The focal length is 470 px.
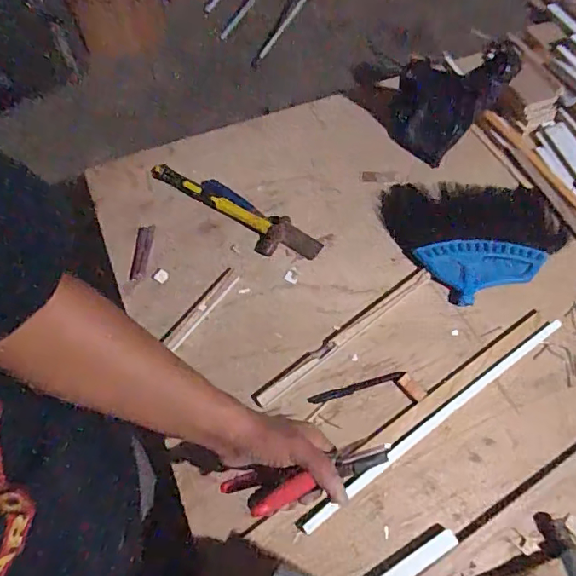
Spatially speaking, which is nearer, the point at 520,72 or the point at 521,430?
the point at 521,430

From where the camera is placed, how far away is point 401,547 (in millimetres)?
629

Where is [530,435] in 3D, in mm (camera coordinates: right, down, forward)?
(354, 213, 680)

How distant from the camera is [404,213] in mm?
854

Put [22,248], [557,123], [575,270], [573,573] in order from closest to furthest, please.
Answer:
[22,248]
[573,573]
[575,270]
[557,123]

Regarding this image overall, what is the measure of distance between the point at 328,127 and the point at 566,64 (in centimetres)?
49.7

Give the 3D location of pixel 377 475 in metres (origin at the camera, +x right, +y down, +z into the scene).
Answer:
(0.124, 0.251, 0.664)

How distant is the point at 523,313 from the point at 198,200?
0.595 metres

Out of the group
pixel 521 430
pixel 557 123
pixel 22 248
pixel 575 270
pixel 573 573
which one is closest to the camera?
pixel 22 248

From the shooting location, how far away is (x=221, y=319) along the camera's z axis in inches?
30.95

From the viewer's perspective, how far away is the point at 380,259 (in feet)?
2.659

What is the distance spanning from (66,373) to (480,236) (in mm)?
667

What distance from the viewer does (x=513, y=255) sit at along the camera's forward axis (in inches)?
31.09

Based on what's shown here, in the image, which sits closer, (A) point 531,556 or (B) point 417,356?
(A) point 531,556

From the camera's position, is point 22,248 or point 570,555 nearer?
point 22,248

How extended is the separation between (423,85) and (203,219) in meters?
0.484

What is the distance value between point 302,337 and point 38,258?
0.423m

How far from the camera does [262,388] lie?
0.734 meters

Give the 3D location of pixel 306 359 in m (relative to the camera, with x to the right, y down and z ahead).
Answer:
(0.031, 0.105, 0.739)

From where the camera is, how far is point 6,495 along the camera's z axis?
1.095 feet

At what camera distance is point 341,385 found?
0.727 m

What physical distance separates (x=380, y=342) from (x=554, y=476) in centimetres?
30.2

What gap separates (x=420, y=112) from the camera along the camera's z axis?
879mm
